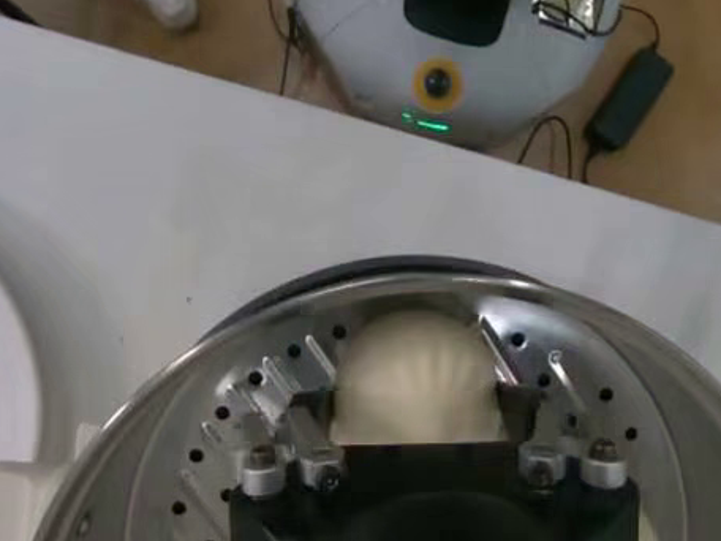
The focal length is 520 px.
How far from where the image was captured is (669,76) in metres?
1.086

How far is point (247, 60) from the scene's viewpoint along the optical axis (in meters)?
1.134

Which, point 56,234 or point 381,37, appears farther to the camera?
point 381,37

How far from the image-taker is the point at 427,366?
0.752 feet

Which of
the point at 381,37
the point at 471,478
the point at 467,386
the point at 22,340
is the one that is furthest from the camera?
the point at 381,37

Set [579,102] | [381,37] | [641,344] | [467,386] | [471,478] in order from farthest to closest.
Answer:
1. [579,102]
2. [381,37]
3. [467,386]
4. [641,344]
5. [471,478]

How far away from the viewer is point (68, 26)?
45.13 inches

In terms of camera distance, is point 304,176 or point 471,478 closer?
point 471,478

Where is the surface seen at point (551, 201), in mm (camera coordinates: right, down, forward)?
(146, -53, 390)

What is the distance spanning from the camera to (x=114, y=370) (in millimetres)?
404

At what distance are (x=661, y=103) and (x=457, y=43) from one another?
0.574 meters

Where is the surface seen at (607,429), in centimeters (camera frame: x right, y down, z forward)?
(12.8, 8.2, 25.6)

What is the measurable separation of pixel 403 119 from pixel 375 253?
0.602m

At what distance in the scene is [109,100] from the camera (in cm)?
38.8

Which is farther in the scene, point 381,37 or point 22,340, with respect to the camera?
point 381,37

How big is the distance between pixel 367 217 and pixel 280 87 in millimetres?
840

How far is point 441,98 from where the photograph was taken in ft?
2.937

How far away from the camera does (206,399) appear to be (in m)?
0.250

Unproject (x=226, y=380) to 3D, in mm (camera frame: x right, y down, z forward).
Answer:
(-62, 52, 250)

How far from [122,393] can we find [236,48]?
920mm

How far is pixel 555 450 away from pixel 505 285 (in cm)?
7.6

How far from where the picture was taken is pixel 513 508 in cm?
12.4

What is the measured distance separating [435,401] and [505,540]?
0.365ft
